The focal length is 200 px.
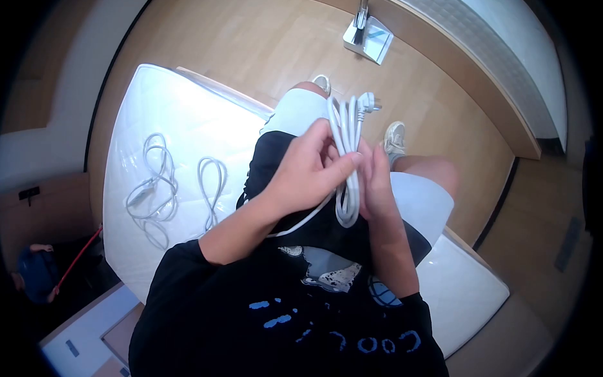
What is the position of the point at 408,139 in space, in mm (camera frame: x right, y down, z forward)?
(512, -230, 827)

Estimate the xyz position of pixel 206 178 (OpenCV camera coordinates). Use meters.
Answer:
(-0.264, -0.029, 0.508)

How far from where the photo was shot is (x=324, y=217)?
0.36m

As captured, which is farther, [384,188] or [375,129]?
[375,129]

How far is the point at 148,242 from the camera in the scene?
59.2cm

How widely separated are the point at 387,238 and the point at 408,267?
0.281ft

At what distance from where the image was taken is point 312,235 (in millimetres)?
363

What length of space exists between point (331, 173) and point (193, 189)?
1.480 feet

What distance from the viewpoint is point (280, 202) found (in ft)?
0.76

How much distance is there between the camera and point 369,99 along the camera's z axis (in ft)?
0.87

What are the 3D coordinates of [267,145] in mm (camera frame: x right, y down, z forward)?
(-67, -87, 386)

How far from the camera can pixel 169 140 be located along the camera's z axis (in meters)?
0.50

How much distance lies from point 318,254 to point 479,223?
1.83 meters

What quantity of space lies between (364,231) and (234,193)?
0.35 meters

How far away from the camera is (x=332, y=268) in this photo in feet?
1.00

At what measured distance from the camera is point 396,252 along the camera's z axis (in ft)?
0.91

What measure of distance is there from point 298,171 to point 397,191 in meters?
0.26

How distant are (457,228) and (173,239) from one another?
1675 mm

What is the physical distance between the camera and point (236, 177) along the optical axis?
0.51m
